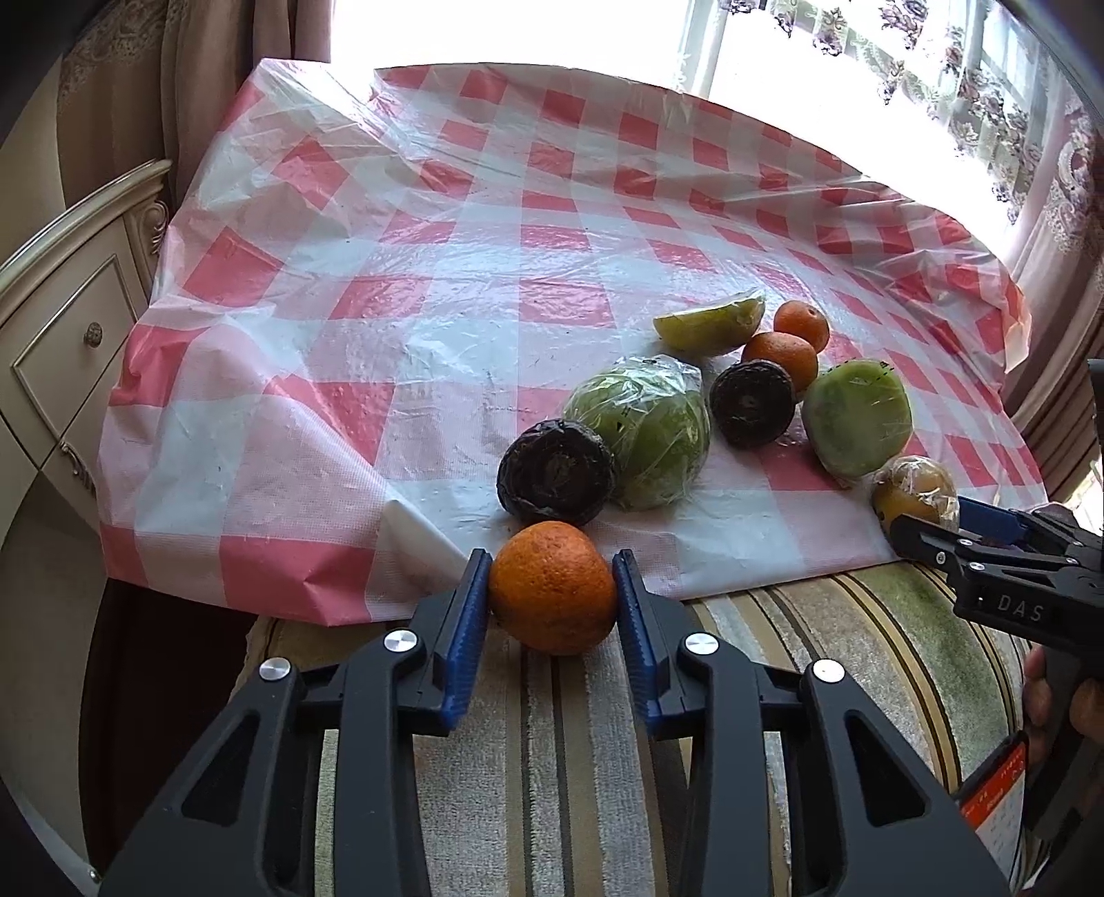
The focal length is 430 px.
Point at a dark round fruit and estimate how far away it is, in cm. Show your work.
Position in the image: (557, 468)
Edge pixels: (498, 470), (613, 473)
Size in pixels = √((613 − 498)² + (473 − 470)²) = 115 px
Real size ≈ 3.8 cm
Depth = focal length × real size / size in pixels = 430 × 3.8 / 115 = 14.2 cm
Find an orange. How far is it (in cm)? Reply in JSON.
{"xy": [553, 596], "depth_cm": 10.0}
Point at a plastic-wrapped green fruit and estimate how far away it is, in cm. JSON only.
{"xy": [646, 406], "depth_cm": 14.7}
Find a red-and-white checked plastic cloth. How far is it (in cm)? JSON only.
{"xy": [400, 263], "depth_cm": 26.3}
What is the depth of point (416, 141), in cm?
35.1
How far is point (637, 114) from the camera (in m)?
0.452
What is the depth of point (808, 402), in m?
0.183
